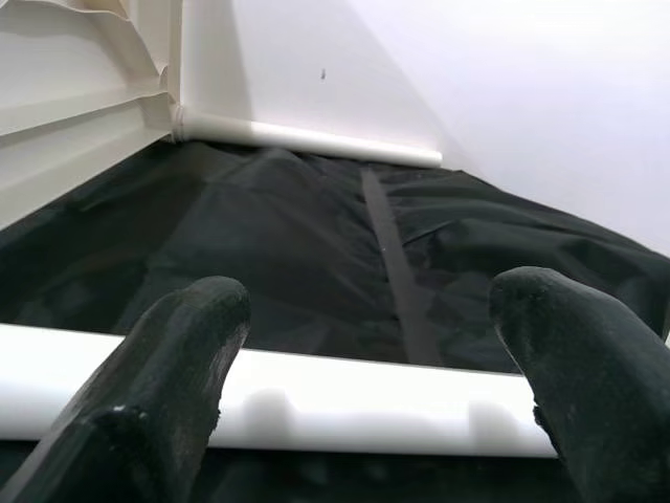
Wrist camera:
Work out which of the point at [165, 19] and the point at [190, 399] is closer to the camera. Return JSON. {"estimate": "point at [190, 399]"}
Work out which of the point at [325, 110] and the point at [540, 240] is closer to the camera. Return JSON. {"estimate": "point at [540, 240]"}
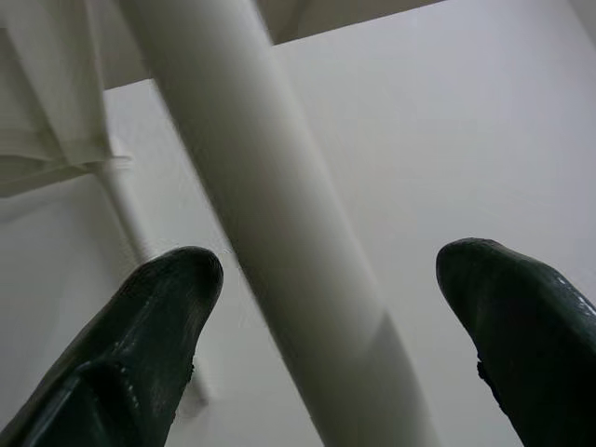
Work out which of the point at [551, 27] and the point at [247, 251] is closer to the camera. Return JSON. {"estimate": "point at [247, 251]"}
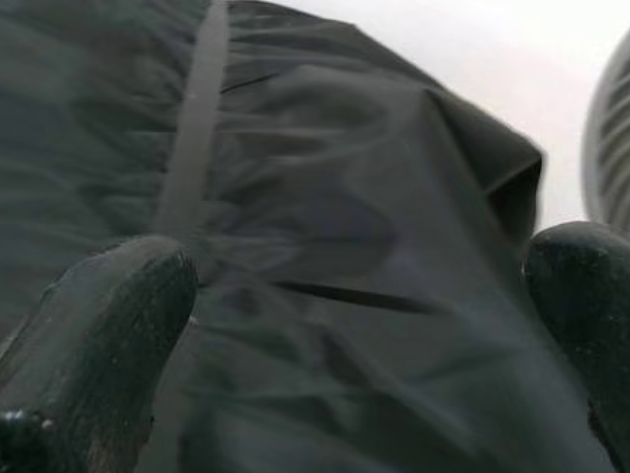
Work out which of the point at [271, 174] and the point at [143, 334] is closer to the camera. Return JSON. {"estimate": "point at [143, 334]"}
